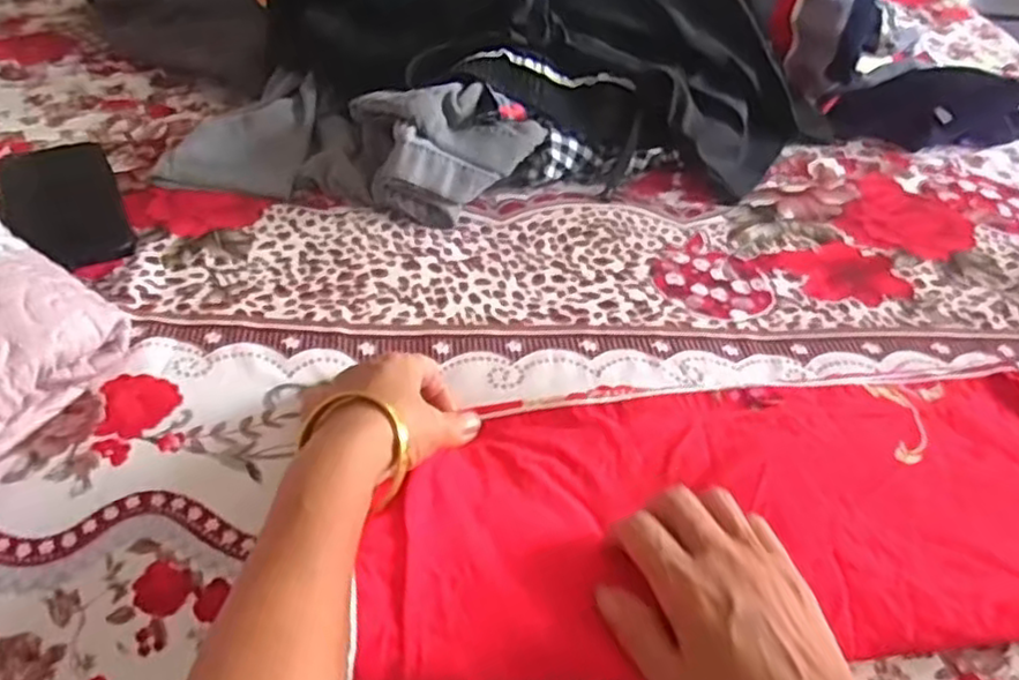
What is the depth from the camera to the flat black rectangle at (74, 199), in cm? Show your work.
Opposite edges: (0, 206), (124, 206)
Physical size across the line of sight ≈ 9.9 cm
Apparent size = 124 − 0 = 124 px
Focal length ≈ 760 px
Distance = focal length × physical size ÷ apparent size = 760 × 9.9 ÷ 124 = 60.7 cm
